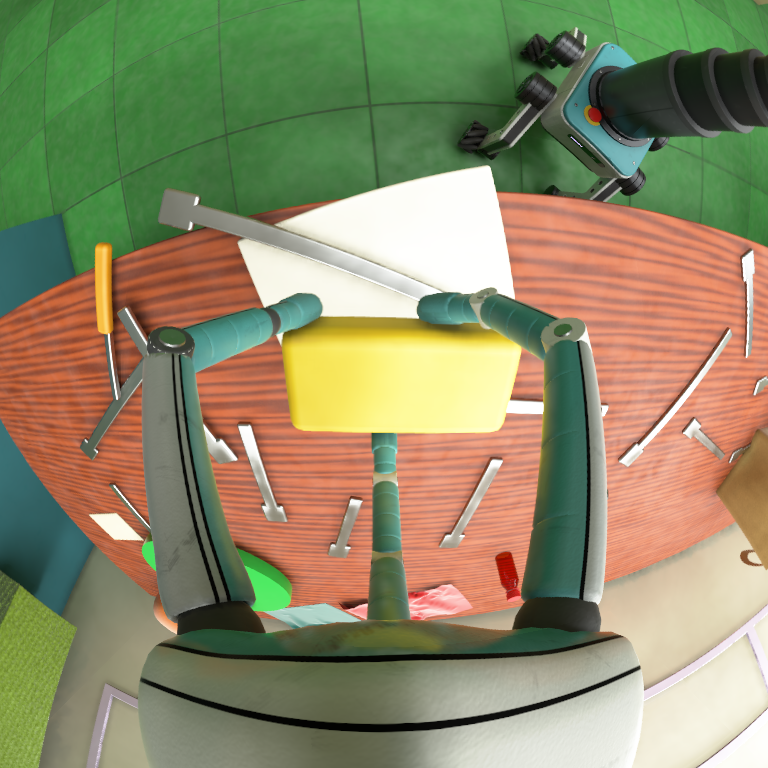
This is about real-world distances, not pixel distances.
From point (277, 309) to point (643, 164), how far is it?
1.392 metres

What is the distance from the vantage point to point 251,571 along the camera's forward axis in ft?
1.604

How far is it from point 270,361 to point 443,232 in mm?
200

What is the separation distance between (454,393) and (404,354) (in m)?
0.034

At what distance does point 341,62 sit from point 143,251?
91.5 centimetres

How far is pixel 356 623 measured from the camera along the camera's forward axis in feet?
0.096

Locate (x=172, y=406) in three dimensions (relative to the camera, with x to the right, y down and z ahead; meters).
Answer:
(-0.047, 0.005, 0.064)

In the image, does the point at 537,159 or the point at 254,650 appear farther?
the point at 537,159

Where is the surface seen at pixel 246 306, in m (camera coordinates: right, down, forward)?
(-0.127, -0.072, 0.286)

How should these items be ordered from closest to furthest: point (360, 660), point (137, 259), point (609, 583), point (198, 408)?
point (360, 660), point (198, 408), point (137, 259), point (609, 583)

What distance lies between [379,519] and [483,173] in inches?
10.12

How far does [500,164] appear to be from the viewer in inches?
32.61

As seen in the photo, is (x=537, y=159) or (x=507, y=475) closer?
(x=507, y=475)

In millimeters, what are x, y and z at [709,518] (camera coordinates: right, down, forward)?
(947, 391, 586)

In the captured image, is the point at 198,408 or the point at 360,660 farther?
the point at 198,408

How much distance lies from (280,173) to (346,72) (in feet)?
1.246

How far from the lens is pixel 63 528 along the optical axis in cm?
77.0

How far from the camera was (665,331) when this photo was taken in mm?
298

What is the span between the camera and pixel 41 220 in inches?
27.03

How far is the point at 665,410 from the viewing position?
361 mm

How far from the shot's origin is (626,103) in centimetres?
34.1

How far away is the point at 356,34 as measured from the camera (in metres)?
0.599

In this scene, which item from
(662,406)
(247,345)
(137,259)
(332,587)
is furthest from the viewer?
(332,587)
